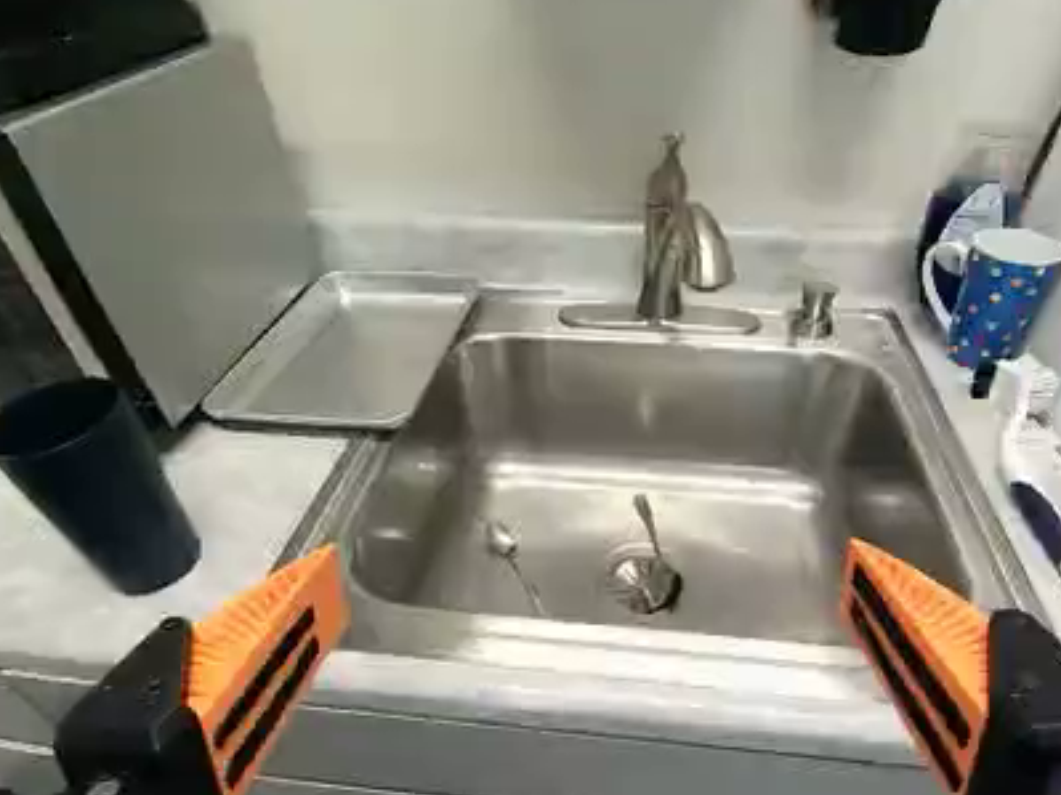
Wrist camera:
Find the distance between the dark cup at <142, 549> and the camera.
0.462 metres

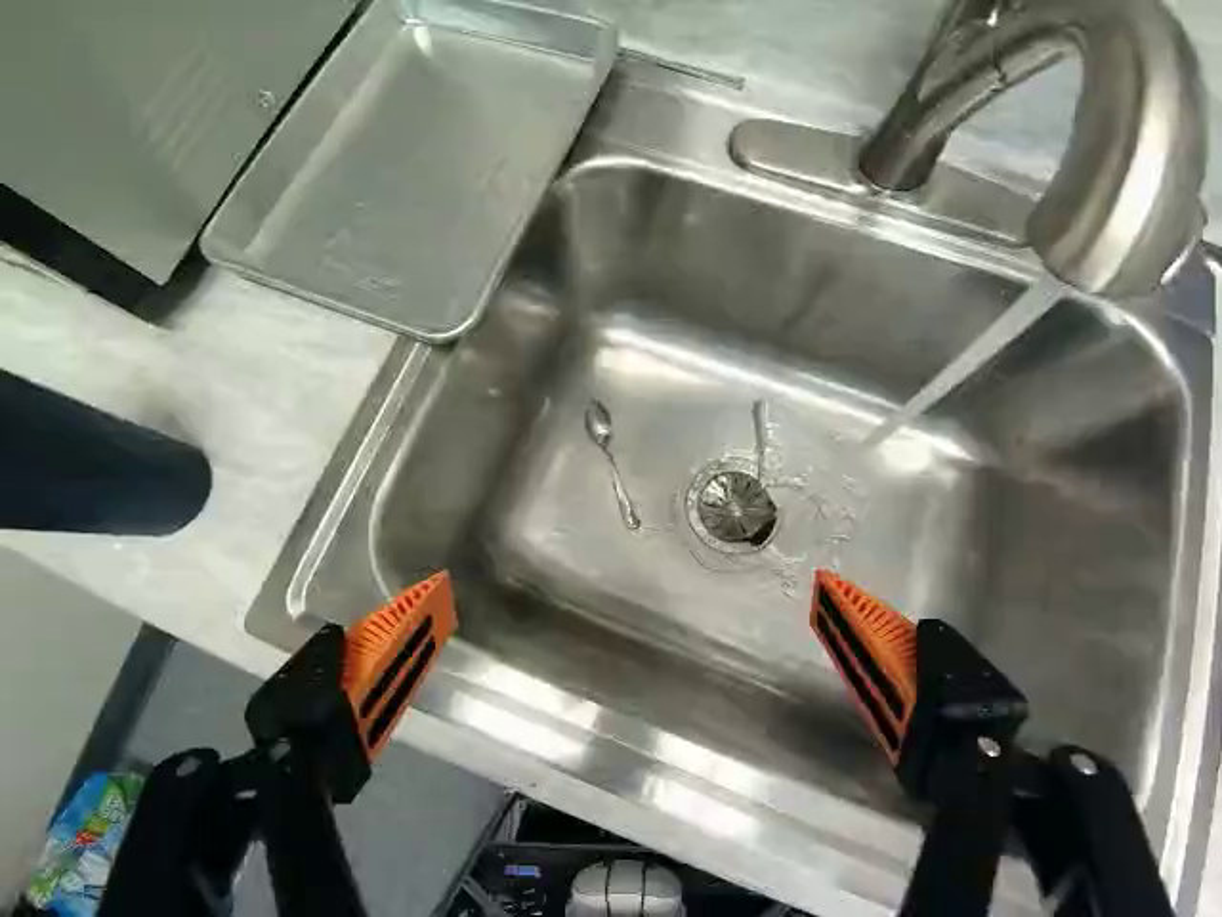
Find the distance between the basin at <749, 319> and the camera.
0.463 metres

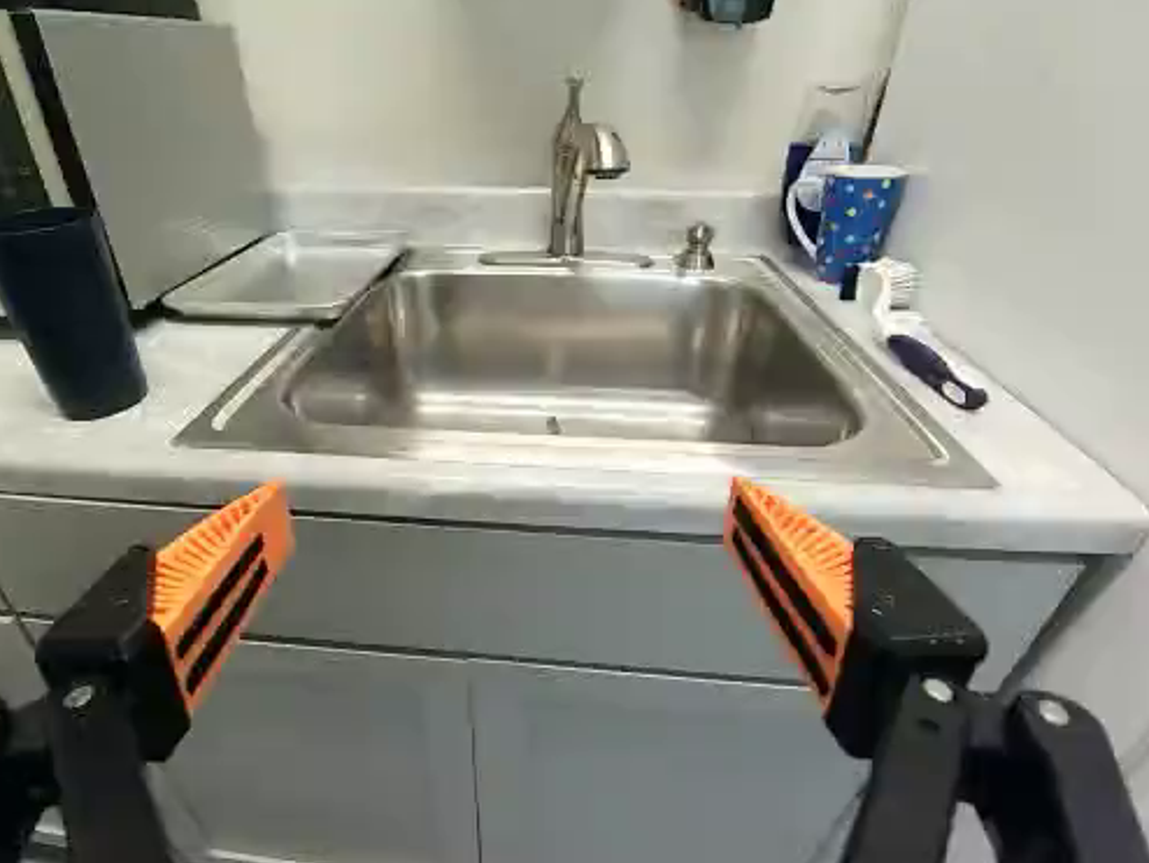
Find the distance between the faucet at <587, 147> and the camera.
0.568 metres

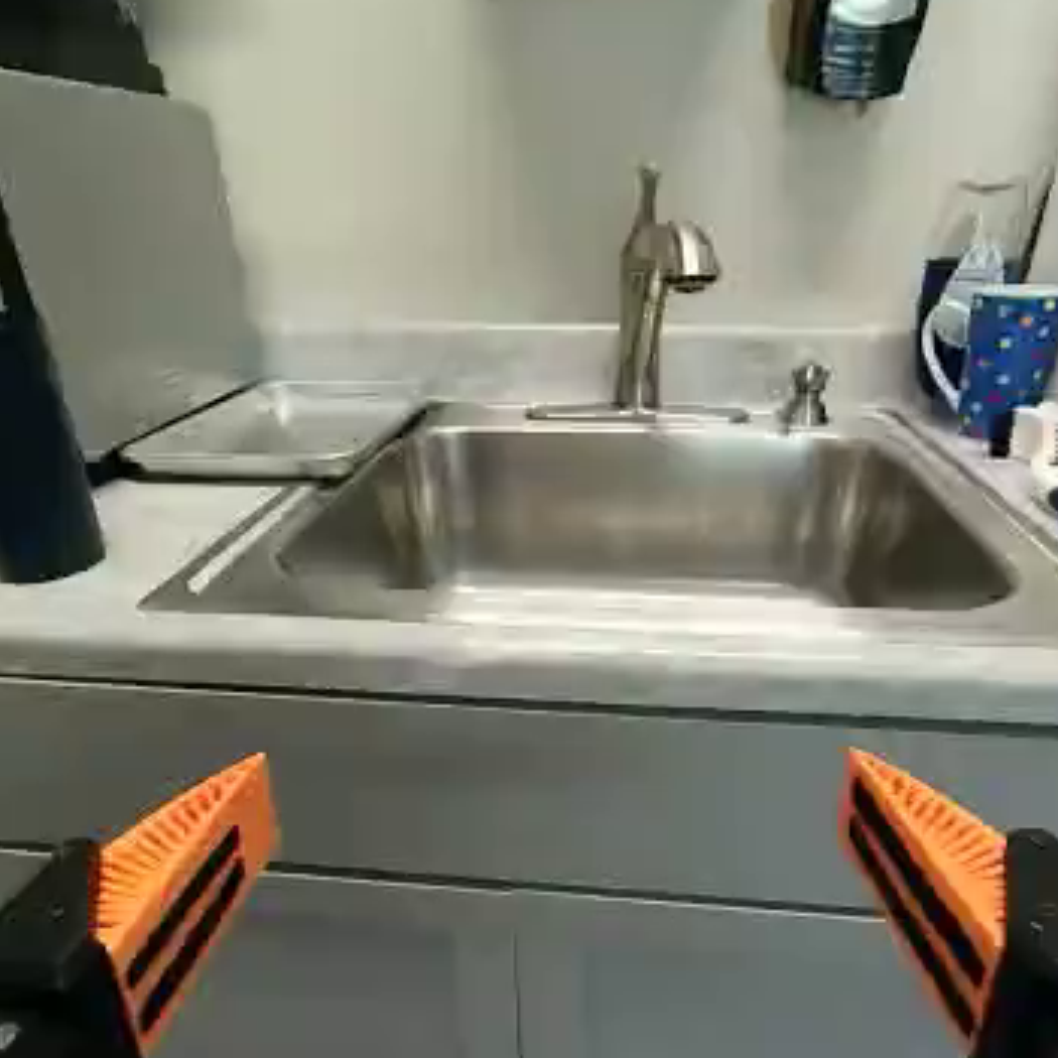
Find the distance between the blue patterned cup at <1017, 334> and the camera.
0.642 metres

